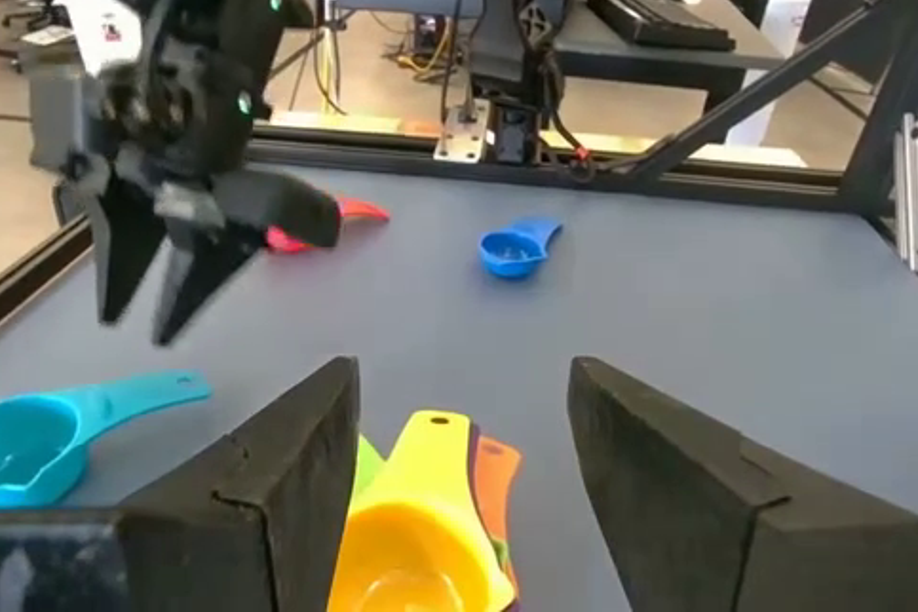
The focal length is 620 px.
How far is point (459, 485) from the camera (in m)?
0.23
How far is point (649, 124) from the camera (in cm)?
263.7
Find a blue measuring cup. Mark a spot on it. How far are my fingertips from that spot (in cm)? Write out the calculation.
Where the fingertips would meet: at (467, 383), depth ≈ 11.0 cm
Blue measuring cup: at (10, 460), depth ≈ 31.8 cm
Ahead = object depth - fingertip depth = 31.8 - 11.0 = 20.8 cm
Right of the fingertips ≈ -21.9 cm
Down from the fingertips ≈ 7.7 cm
Straight-line distance = sqrt(ahead^2 + right^2 + down^2) = sqrt(20.8^2 + (-21.9)^2 + 7.7^2) = 31.2 cm
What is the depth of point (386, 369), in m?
0.40
